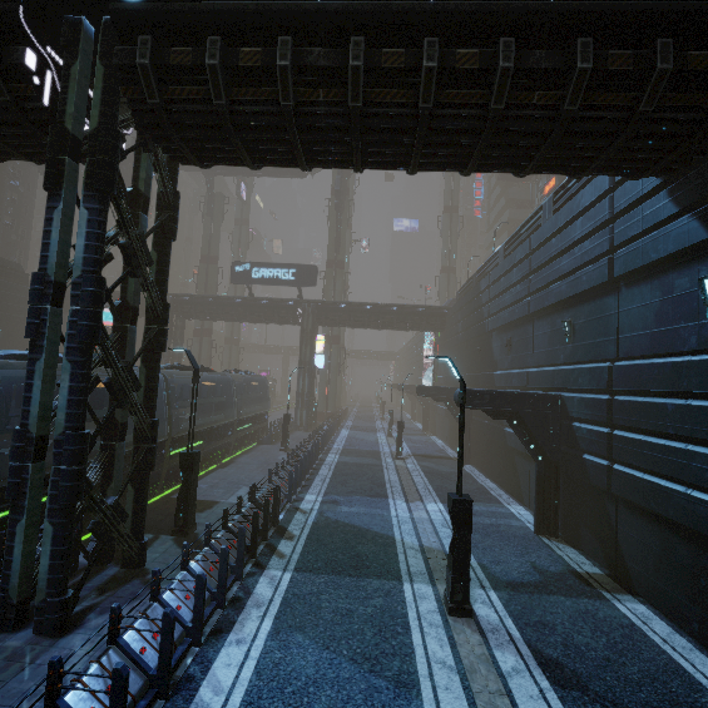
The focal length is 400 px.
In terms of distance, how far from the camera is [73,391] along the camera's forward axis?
24.5ft

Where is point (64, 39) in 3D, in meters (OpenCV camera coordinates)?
(-5.88, -6.38, 7.92)

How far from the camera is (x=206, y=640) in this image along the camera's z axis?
7440 mm

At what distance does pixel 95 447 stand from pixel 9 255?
47904 millimetres

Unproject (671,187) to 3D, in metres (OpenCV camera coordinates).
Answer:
(7.43, -3.92, 9.57)

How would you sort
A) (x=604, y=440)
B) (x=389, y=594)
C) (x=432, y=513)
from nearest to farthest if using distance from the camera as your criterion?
1. (x=389, y=594)
2. (x=604, y=440)
3. (x=432, y=513)

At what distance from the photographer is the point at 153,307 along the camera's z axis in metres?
9.94

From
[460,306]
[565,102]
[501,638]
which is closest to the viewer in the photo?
[565,102]

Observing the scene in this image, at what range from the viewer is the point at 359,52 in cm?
721

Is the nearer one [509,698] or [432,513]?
[509,698]

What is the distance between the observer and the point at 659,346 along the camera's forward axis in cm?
999

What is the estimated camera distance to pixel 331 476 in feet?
67.7

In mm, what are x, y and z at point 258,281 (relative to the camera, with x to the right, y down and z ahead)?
(-8488, -6452, 35260)

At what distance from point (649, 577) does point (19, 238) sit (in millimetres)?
64811

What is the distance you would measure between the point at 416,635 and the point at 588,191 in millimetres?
13718

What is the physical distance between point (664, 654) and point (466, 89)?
455 inches

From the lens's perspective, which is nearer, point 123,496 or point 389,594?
point 389,594

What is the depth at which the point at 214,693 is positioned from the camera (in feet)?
20.5

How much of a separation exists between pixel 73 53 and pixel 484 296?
21991mm

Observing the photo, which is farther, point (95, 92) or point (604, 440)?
point (604, 440)

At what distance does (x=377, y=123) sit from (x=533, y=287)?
12.0 metres

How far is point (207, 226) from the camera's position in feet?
160

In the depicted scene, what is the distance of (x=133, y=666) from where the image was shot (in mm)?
6019
